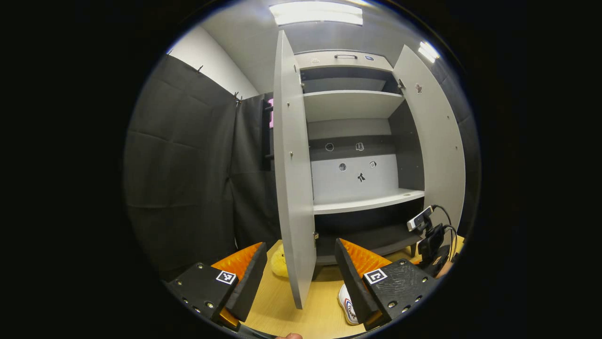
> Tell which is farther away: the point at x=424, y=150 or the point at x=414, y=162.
the point at x=414, y=162
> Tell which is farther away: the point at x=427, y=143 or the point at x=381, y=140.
the point at x=381, y=140
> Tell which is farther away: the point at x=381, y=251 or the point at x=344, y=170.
the point at x=344, y=170
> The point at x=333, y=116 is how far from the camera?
71.4 cm
